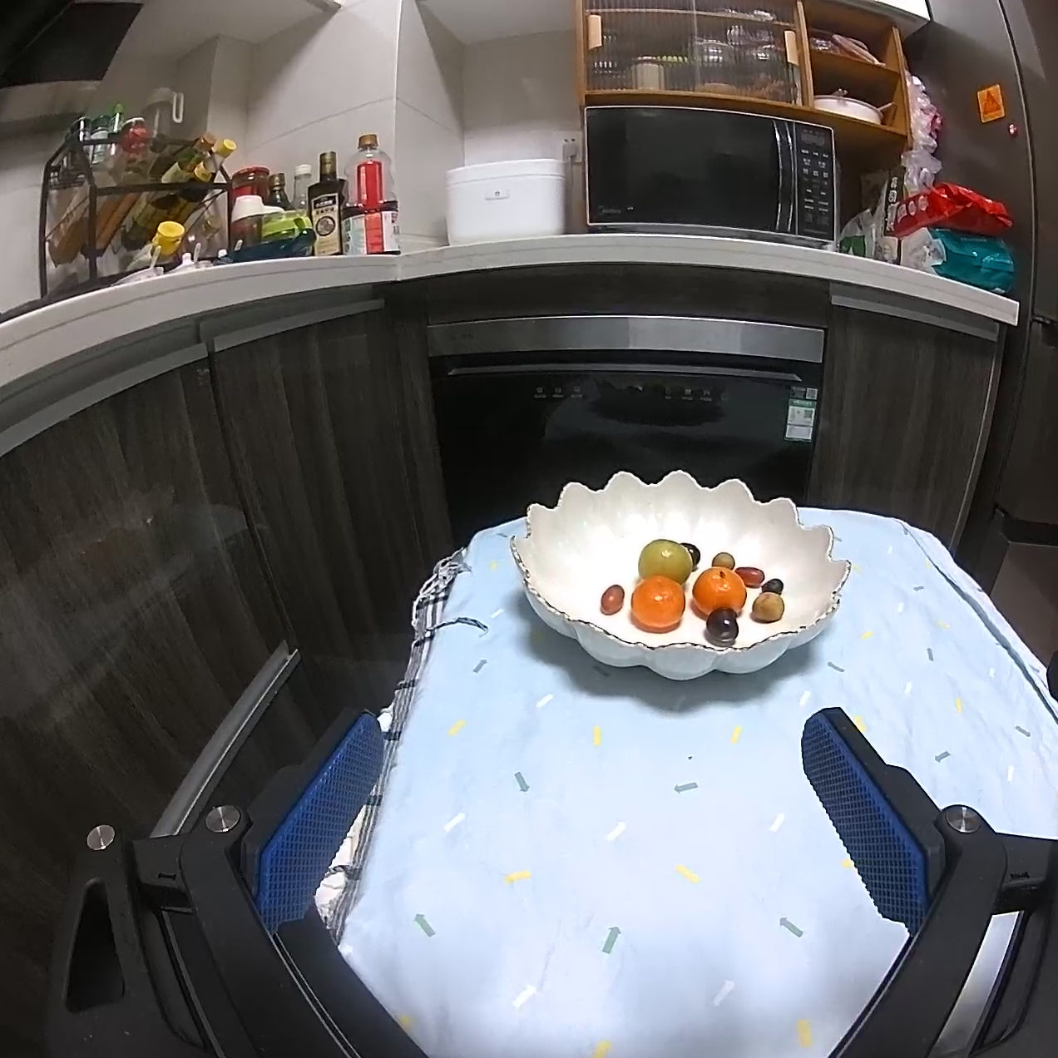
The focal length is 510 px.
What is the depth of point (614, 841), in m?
0.261
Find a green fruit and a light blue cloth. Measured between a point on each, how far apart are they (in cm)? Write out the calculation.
Green fruit: pixel (660, 557), depth: about 43.5 cm
Light blue cloth: pixel (540, 760), depth: about 31.2 cm
Offset in the image plane: about 16.3 cm
Depth offset = 43.5 - 31.2 = 12.3 cm
Straight-line distance = sqrt(offset in the image plane^2 + depth offset^2) = sqrt(16.3^2 + 12.3^2) = 20.4 cm
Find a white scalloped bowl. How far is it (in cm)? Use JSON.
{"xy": [577, 546], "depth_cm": 49.0}
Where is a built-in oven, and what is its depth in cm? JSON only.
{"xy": [540, 403], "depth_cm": 72.6}
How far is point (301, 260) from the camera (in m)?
0.396
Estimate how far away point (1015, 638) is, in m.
0.369
